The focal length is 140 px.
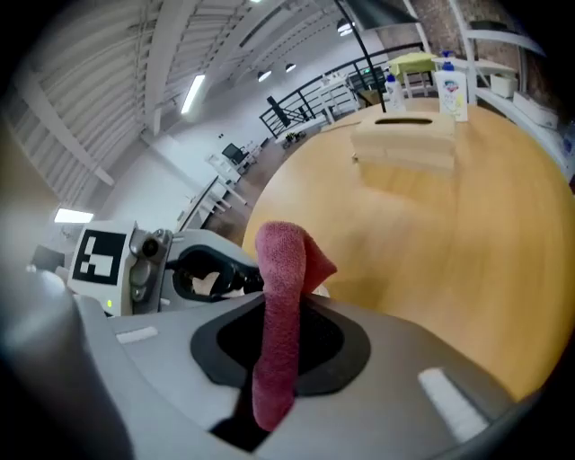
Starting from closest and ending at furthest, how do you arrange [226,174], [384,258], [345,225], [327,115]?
[384,258], [345,225], [327,115], [226,174]

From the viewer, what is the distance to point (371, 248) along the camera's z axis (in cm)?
19.7

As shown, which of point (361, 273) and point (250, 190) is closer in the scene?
point (361, 273)

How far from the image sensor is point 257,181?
3014mm

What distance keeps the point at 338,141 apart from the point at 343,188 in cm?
25.7

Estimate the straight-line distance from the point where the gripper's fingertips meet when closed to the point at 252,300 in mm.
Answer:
31

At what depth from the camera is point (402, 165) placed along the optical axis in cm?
21.3

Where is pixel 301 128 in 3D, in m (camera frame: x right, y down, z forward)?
(0.404, -2.376, 2.892)

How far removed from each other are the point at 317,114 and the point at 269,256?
12.585 ft

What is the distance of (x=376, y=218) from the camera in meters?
0.214

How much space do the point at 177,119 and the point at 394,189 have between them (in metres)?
5.120

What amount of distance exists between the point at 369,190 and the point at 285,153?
3.155 meters

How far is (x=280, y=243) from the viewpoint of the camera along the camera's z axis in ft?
0.310

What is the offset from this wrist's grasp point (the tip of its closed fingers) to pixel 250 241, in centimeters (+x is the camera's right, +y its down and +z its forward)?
(-10.2, -0.5, 31.0)

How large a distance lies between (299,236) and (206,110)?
5302mm

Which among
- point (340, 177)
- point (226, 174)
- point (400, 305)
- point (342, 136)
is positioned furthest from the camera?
point (226, 174)

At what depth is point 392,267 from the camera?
0.162m

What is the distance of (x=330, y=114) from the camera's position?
6.655ft

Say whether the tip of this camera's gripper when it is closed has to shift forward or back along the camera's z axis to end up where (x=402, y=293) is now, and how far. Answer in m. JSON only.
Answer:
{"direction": "forward", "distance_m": 0.029}

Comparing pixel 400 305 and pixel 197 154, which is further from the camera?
pixel 197 154

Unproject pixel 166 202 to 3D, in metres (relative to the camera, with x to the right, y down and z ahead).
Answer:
(-3.121, -0.615, 2.883)

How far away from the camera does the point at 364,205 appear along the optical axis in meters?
0.244

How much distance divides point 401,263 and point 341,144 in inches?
16.51

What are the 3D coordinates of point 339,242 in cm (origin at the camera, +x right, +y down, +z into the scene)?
(10.0, 3.0, 23.9)

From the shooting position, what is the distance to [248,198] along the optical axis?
279.6 cm

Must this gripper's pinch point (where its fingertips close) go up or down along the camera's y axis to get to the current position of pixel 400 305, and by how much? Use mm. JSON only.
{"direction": "down", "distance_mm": 52}

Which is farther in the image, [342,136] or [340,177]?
[342,136]
